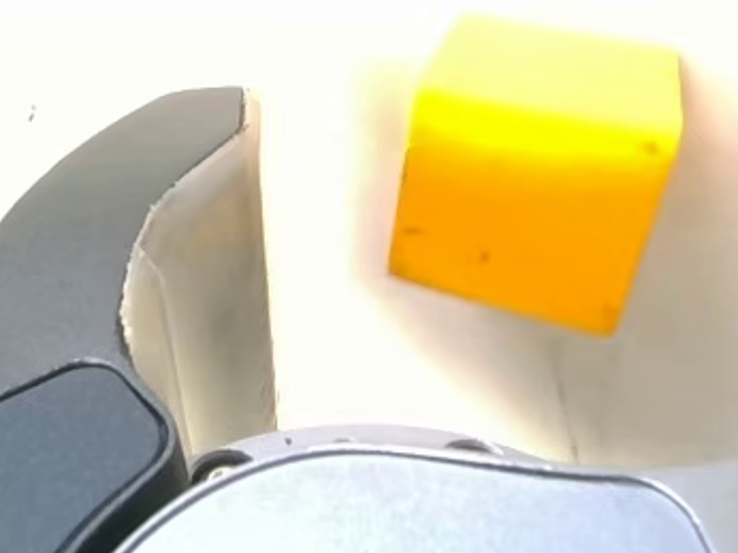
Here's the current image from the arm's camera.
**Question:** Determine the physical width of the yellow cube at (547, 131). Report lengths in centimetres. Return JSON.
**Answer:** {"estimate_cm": 3.9}

